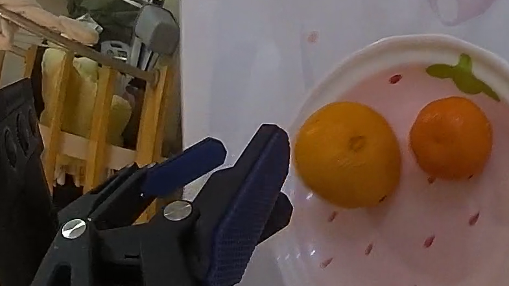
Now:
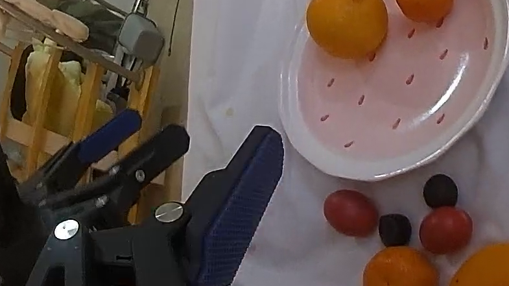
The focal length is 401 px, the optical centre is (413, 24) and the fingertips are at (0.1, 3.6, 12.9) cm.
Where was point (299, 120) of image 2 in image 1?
[295, 258]
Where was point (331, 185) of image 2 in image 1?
out of view
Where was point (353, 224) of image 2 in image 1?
out of view
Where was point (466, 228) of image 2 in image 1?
out of view
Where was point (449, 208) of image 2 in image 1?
out of view
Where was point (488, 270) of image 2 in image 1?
out of view
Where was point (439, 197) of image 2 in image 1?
out of view
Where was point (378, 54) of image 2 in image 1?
[390, 197]
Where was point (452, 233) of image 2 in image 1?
out of view
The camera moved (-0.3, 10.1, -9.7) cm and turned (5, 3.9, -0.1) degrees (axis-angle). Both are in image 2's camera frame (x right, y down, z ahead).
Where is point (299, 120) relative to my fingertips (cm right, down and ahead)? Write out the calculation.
In image 1: (295, 258)
Lens distortion: too large to triangulate
Depth by eye ≈ 29.6 cm
Right of the camera ≈ -8.9 cm
Down from the camera ≈ 7.4 cm
Offset = (right, down, depth) - fingertips = (-8.9, 7.4, 29.6) - (0.1, 3.6, 12.9) = (-9.0, 3.8, 16.7) cm
Between the fingers? no
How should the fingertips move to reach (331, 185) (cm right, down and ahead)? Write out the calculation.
In image 1: out of view, so can't triangulate
Depth by eye ≈ 27.3 cm
Right of the camera ≈ -6.1 cm
Down from the camera ≈ 11.8 cm
Offset = (right, down, depth) - fingertips = (-6.1, 11.8, 27.3) - (0.1, 3.6, 12.9) = (-6.2, 8.2, 14.4) cm
Between the fingers? no
